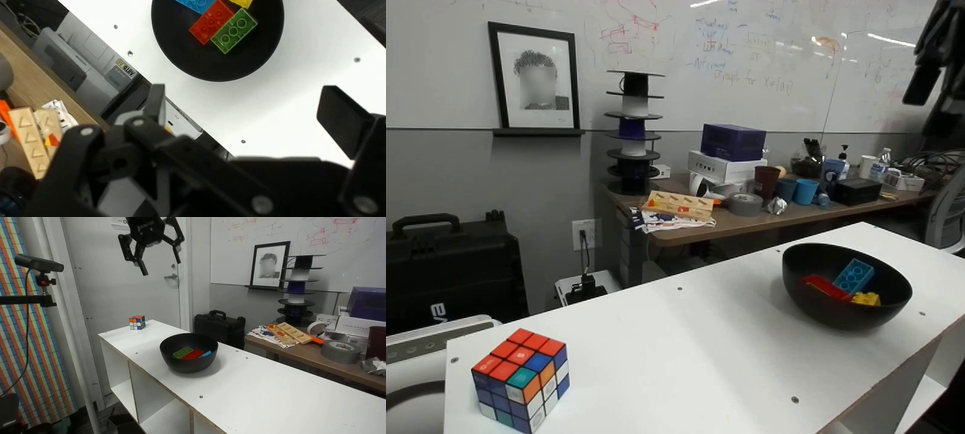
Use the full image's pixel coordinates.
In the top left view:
Prompt: Tell me how wide the red-orange brick at pixel <212, 20> is. I need it in millimeters.
Response: Around 31 mm

Prompt: The green brick at pixel <234, 30> — depth in millimeters?
Response: Around 392 mm

Prompt: Need the red-orange brick at pixel <212, 20>'s length. I need it in millimeters.
Response: Around 66 mm

Prompt: From where this photo was taken, how far away is the black bowl at pixel <180, 54> in millimeters?
Response: Around 412 mm

